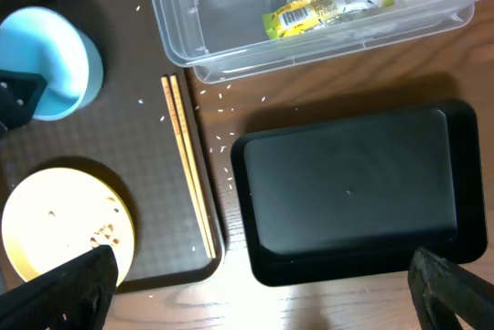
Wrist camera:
- How much space is there between your fingertips and the light blue bowl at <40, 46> (centimeters)? Roughly is fine.
- about 43cm
- would 10cm of forward travel leave the gripper short of the black tray at <359, 189>
Return a boolean.
- true
- Is the target, the black tray at <359, 189>, left or right of where the fingers are?
- right
